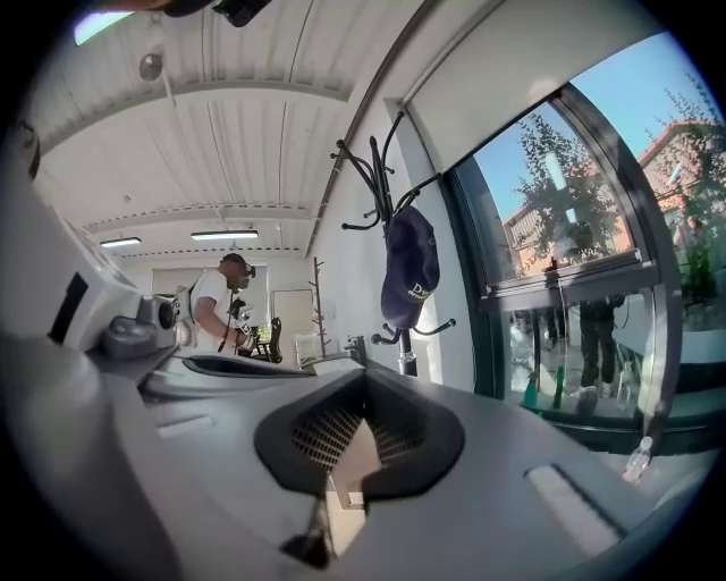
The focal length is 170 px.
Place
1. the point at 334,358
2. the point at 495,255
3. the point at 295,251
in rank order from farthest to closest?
1. the point at 295,251
2. the point at 334,358
3. the point at 495,255

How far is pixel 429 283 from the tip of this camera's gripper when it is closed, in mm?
275

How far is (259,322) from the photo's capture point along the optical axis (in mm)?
3479

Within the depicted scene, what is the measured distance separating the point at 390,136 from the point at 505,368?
113.2cm

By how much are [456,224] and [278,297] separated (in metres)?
3.75

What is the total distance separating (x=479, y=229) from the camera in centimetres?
70.6

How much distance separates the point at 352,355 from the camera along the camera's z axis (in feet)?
4.10

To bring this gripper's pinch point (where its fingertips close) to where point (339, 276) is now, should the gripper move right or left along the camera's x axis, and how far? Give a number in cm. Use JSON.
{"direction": "left", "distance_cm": 26.5}

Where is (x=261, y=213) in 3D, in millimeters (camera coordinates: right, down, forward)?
(-1643, -1151, 2328)

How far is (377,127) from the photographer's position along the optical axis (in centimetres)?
95.6

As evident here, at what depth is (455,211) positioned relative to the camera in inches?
30.04

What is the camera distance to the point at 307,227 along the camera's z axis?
294.4 centimetres

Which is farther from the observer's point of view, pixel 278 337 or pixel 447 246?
pixel 278 337

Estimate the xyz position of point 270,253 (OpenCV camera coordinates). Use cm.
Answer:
(-228.4, -79.9, 374.8)

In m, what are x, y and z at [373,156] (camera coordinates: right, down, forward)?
(0.028, -0.458, 0.512)

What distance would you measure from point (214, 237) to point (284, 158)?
5.828 ft

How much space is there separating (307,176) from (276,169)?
1.343 feet

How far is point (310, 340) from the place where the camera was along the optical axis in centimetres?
264.8

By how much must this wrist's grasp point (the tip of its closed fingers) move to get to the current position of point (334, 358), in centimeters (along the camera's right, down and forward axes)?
(-25.2, 52.8, 121.6)

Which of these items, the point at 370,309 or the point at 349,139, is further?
the point at 349,139

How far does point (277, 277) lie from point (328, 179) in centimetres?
269.8

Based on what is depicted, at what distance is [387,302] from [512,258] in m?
0.61

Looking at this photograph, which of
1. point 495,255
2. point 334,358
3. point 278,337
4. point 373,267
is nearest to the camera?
point 495,255

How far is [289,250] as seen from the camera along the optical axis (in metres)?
3.88

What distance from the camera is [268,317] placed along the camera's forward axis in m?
3.56

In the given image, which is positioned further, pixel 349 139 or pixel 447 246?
pixel 349 139

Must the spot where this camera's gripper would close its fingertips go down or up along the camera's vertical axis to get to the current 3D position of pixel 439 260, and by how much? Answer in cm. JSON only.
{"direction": "up", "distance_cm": 16.6}
